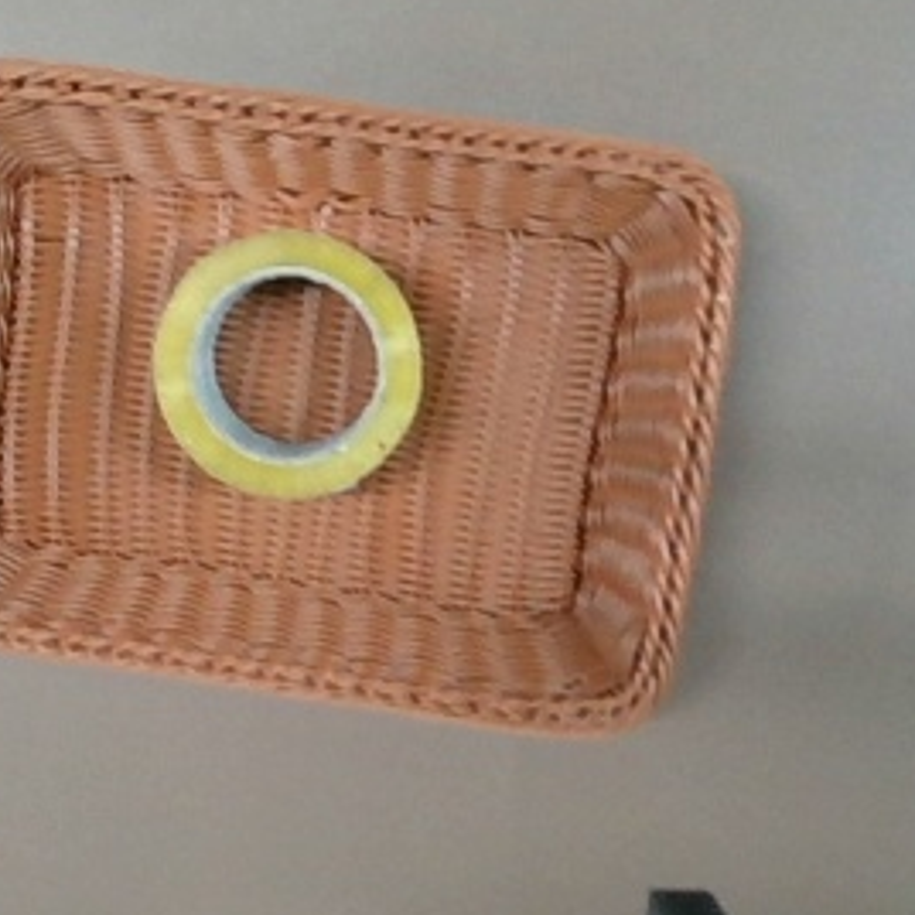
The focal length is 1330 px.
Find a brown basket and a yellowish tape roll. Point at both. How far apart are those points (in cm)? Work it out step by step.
Brown basket: pixel (503, 575), depth ≈ 61.3 cm
Yellowish tape roll: pixel (250, 462), depth ≈ 58.2 cm
Gap across the image ≈ 12.6 cm
Depth gap = 61.3 − 58.2 = 3.1 cm
Total distance = √(gap across the image² + depth gap²) = √(12.6² + 3.1²) = 13.0 cm
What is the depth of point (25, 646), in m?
0.569
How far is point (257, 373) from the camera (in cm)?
61.1
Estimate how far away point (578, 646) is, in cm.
59.2
